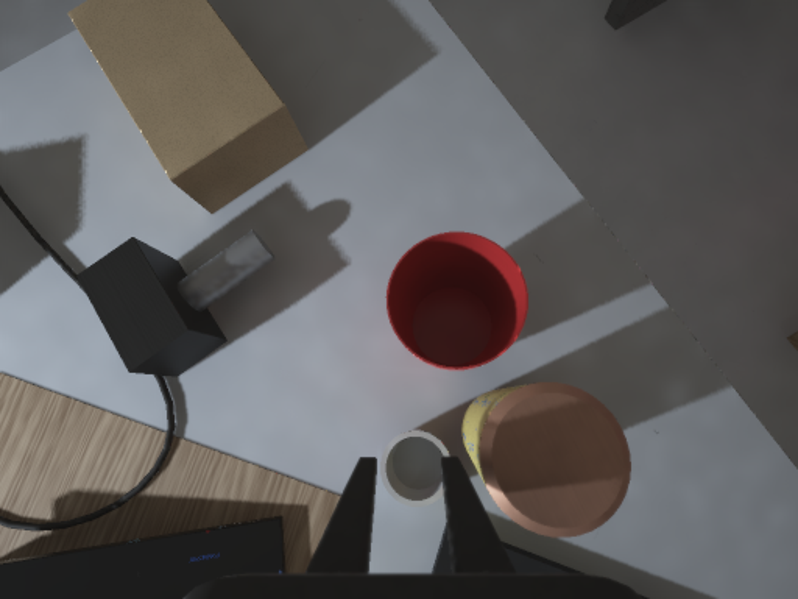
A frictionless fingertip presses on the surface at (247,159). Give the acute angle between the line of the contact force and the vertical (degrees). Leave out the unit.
90
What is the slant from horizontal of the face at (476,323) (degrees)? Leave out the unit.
0
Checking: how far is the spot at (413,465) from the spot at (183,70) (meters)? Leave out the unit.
0.31
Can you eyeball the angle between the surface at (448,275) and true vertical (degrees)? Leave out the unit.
7
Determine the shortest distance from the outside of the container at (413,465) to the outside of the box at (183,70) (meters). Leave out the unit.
0.22
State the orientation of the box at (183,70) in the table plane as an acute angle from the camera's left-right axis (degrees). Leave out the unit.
55
